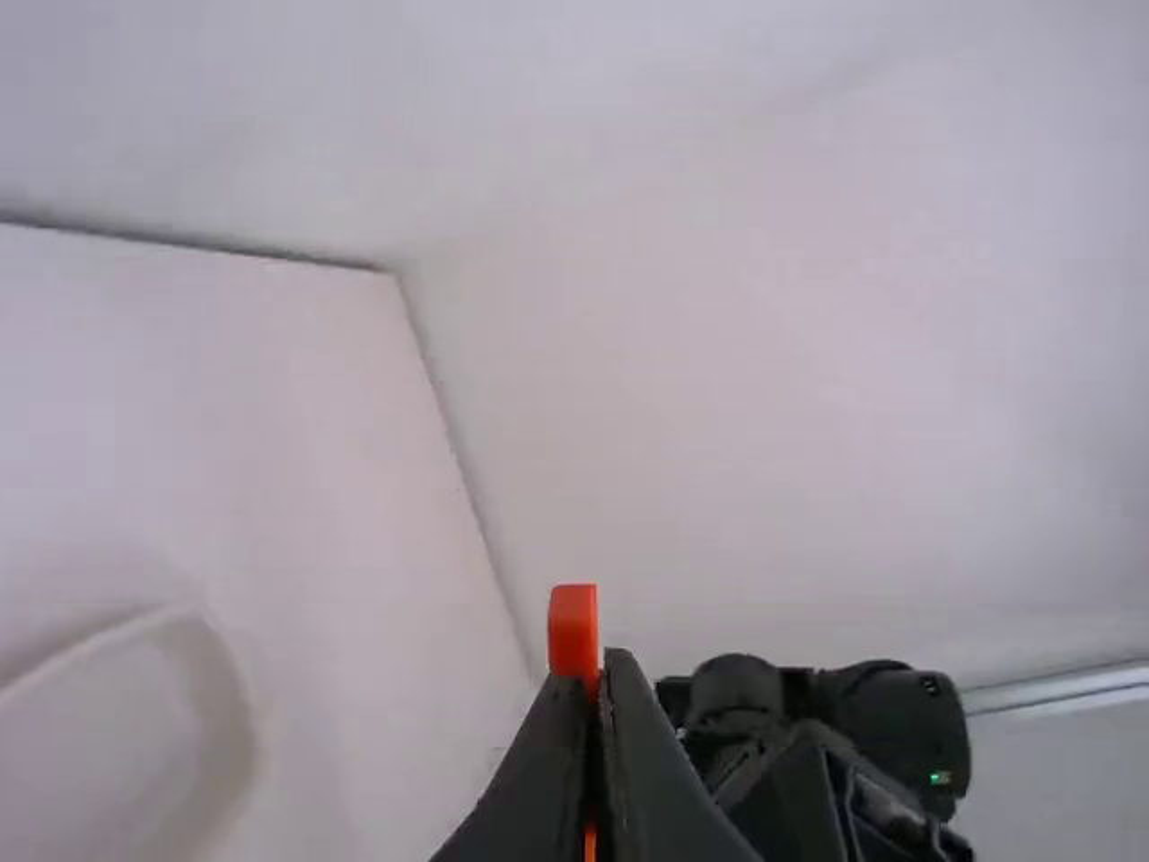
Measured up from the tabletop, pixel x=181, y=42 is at 0.19 m.
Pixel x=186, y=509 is 0.00 m above the tabletop.
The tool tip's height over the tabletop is 0.38 m.
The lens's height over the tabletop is 0.41 m.
